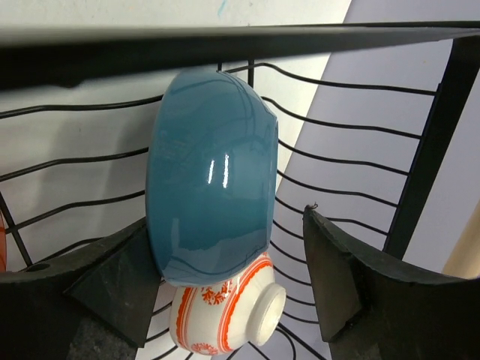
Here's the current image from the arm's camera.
Where along the depth axis is the blue bowl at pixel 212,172, counting from the camera? Reply in plain English.
It's roughly 10 cm from the lens.

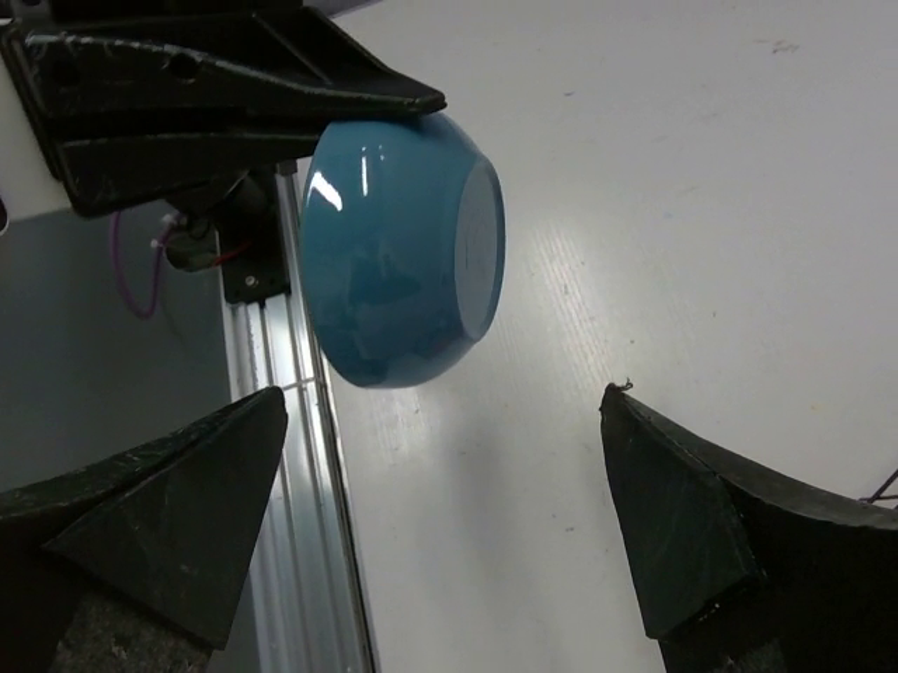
Where along the depth axis is the blue bowl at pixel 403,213, counting from the camera? Reply in plain English.
It's roughly 17 cm from the lens.

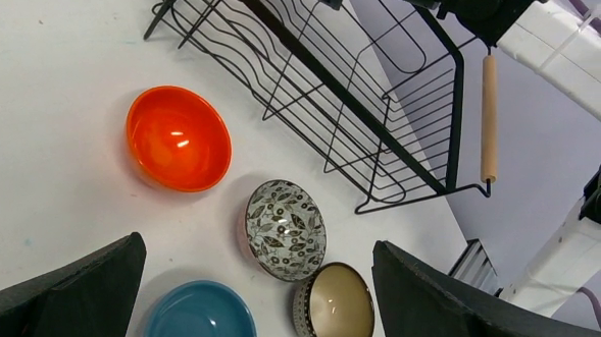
Where along the depth axis is the patterned bowl at pixel 285,223, counting from the camera? Reply in plain English.
It's roughly 50 cm from the lens.

